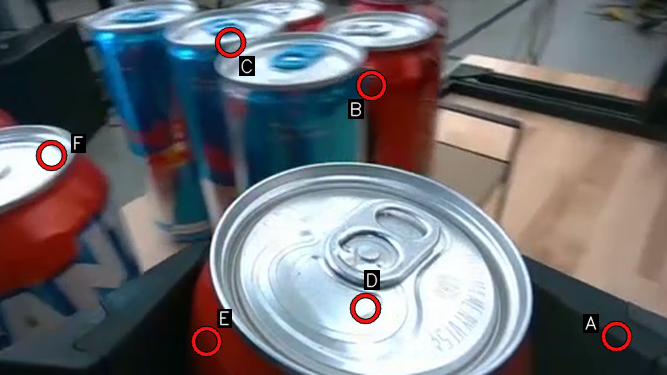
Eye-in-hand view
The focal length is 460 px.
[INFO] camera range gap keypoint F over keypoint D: 7 cm
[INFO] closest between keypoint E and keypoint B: keypoint E
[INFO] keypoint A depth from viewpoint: 7 cm
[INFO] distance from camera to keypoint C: 18 cm
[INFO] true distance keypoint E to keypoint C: 14 cm
